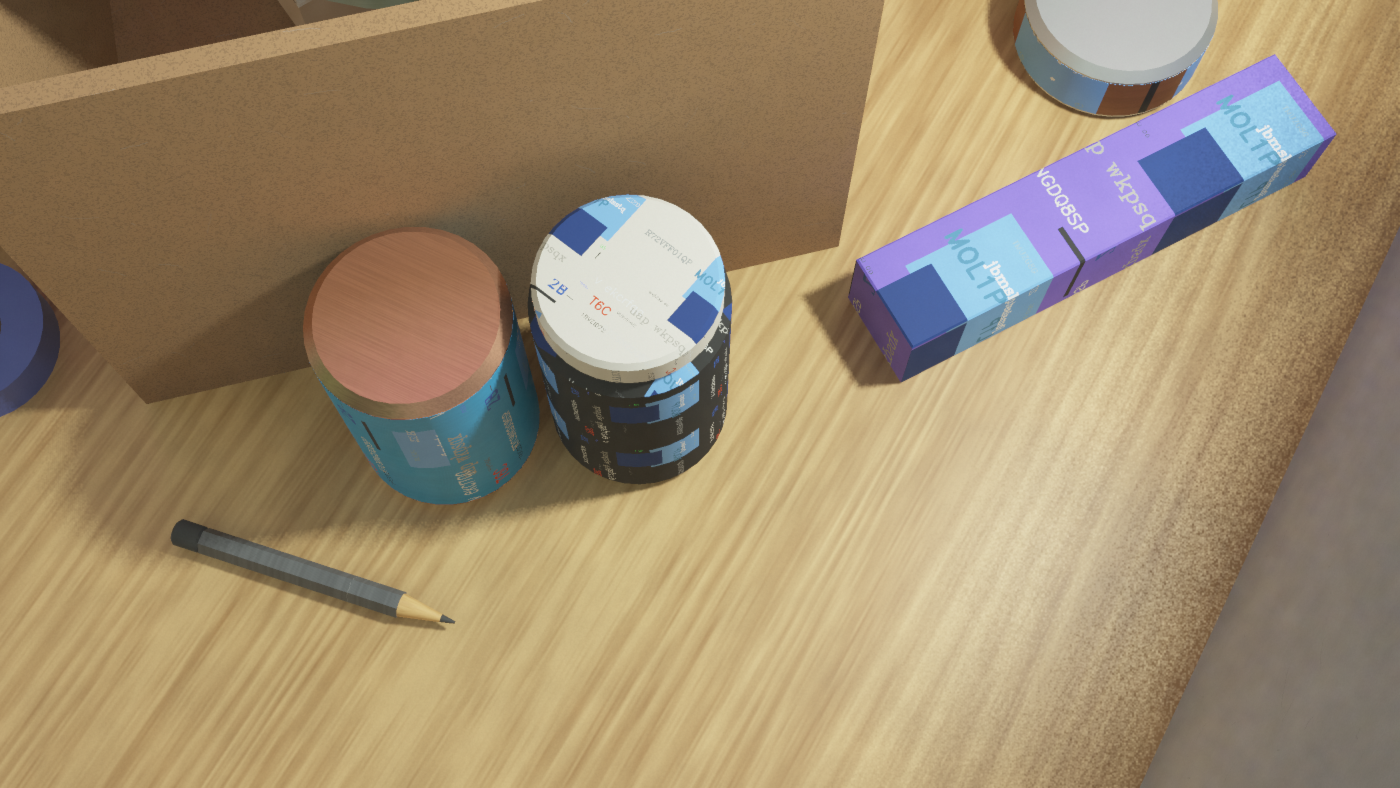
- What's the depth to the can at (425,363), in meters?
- 0.550 metres
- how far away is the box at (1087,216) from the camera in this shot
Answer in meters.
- 0.651 metres
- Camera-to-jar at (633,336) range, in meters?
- 0.538 metres
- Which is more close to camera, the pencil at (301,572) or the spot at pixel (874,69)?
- the pencil at (301,572)
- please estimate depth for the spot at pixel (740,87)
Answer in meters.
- 0.547 metres
